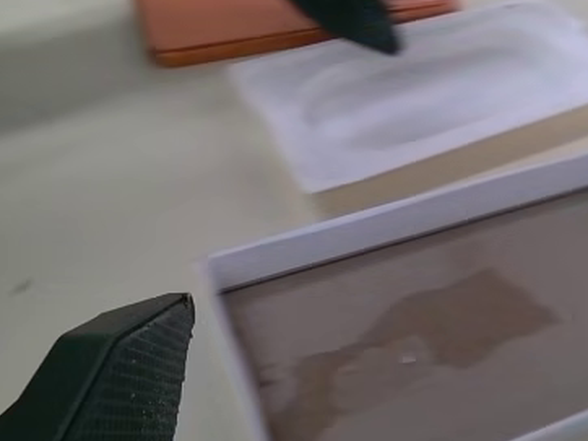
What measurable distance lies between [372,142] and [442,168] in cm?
3.4

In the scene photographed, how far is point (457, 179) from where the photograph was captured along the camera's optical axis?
26.8 centimetres

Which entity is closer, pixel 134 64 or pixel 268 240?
pixel 268 240

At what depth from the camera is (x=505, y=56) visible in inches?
12.97

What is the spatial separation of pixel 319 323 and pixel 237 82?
0.480 ft

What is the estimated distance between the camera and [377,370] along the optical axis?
20.8 cm

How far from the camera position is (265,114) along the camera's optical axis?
0.998 feet

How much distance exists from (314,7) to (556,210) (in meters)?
0.13

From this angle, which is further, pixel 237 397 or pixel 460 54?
pixel 460 54

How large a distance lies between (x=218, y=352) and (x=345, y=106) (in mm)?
138

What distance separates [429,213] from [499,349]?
0.06 meters

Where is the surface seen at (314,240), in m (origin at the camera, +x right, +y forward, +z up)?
(0.008, 0.236, -0.007)

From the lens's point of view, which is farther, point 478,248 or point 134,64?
point 134,64

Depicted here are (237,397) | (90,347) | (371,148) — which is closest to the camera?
(90,347)

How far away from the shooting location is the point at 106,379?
70mm

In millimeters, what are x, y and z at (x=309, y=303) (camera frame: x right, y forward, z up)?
(6, 228, -30)

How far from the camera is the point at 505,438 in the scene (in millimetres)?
187

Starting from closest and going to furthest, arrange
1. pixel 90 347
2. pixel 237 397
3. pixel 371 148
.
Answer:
pixel 90 347 < pixel 237 397 < pixel 371 148

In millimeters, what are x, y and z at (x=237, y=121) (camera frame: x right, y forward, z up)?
(-25, 303, 45)

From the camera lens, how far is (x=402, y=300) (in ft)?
0.74

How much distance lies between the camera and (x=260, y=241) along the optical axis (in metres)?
0.23

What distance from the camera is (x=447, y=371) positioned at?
20.6 cm

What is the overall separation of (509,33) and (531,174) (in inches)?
4.98
